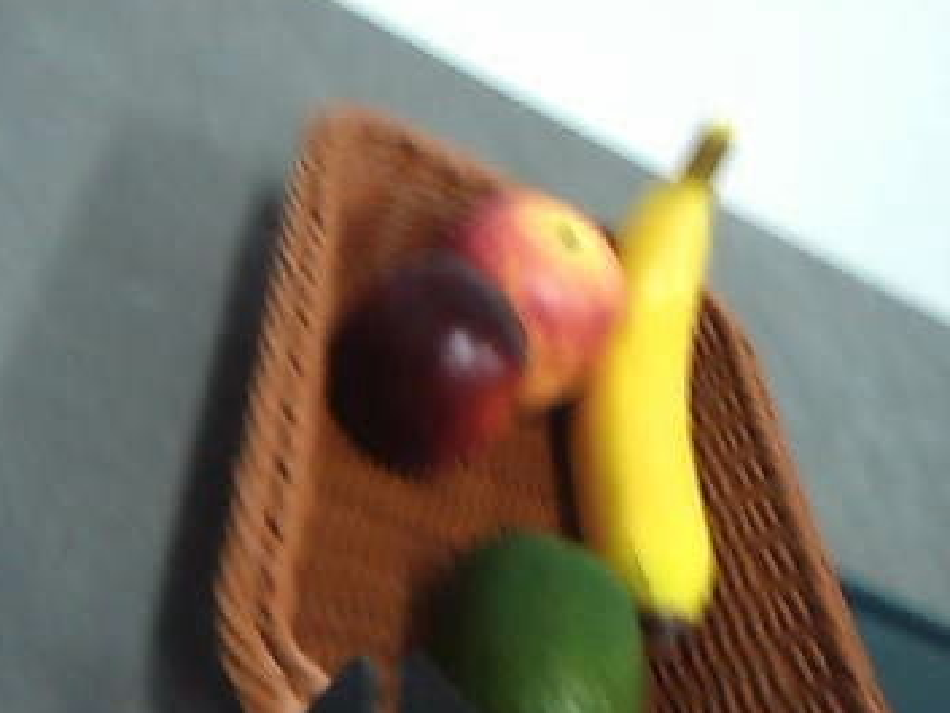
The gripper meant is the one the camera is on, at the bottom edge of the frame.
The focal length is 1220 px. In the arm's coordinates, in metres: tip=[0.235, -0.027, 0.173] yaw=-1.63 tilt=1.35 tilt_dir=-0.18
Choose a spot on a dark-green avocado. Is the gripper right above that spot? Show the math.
Dark-green avocado: pixel (544, 652)
Going straight down, the gripper lands: below the image
Gap right in the image ≈ 0.089 m
Gap up in the image ≈ 0.120 m
Image right, in the arm's axes = (cos(yaw), sin(yaw)) = (cos(-1.63), sin(-1.63)) = (-0.059, -0.998)
Image up, in the arm's axes = (-sin(yaw), cos(yaw)) = (0.998, -0.059)
Move = gap right × image right + gap up × image up = 0.089 × (-0.059, -0.998) + 0.120 × (0.998, -0.059) = (0.115, -0.096) m
Goal = tip + move = (0.235, -0.027) + (0.115, -0.096) = (0.350, -0.123) m
Length of the move = √(0.115² + (-0.096)²) = 0.150 m
Lined up (within 0.02 m)? 0.150 ≥ 0.02, so no
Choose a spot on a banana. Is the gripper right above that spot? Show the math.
Banana: pixel (649, 423)
Going straight down, the gripper lands: below the image
Gap right in the image ≈ 0.147 m
Gap up in the image ≈ 0.252 m
Image right, in the arm's axes = (cos(yaw), sin(yaw)) = (cos(-1.63), sin(-1.63)) = (-0.059, -0.998)
Image up, in the arm's axes = (-sin(yaw), cos(yaw)) = (0.998, -0.059)
Move = gap right × image right + gap up × image up = 0.147 × (-0.059, -0.998) + 0.252 × (0.998, -0.059) = (0.243, -0.162) m
Goal = tip + move = (0.235, -0.027) + (0.243, -0.162) = (0.478, -0.189) m
Length of the move = √(0.243² + (-0.162)²) = 0.292 m
Lined up (within 0.02 m)? 0.292 ≥ 0.02, so no
